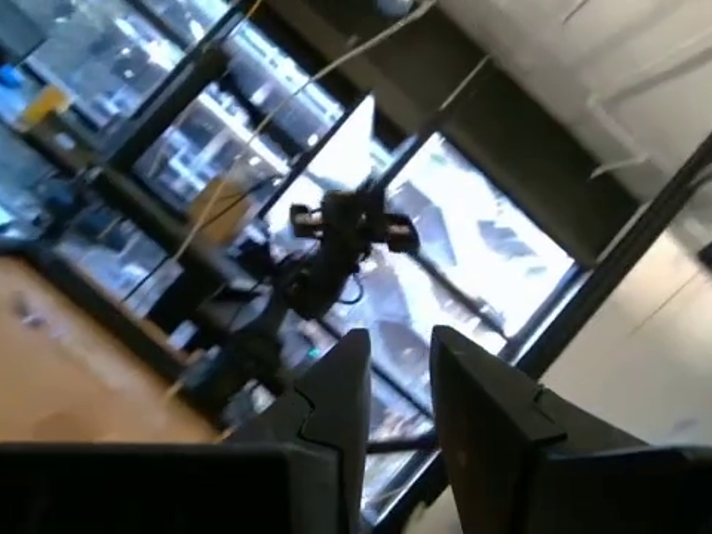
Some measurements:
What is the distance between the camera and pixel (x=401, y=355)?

349.6 cm

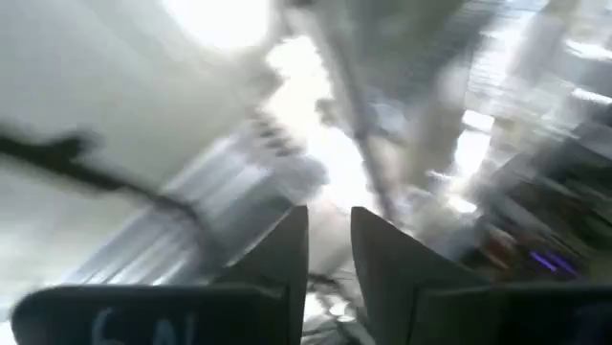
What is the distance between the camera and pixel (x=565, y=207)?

249.7 cm

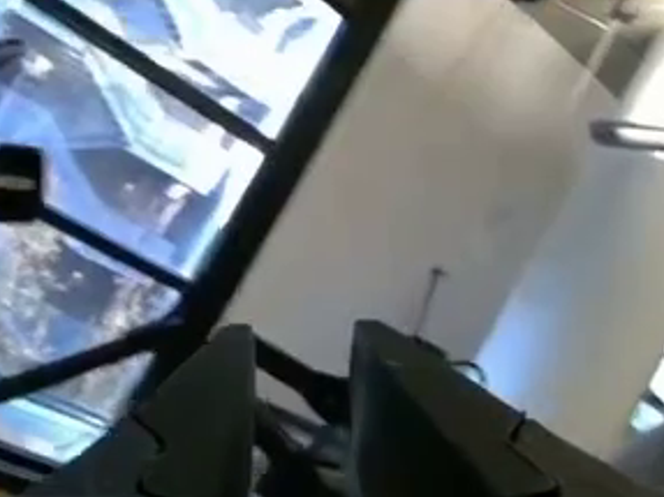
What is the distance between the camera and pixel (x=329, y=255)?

366.7 cm

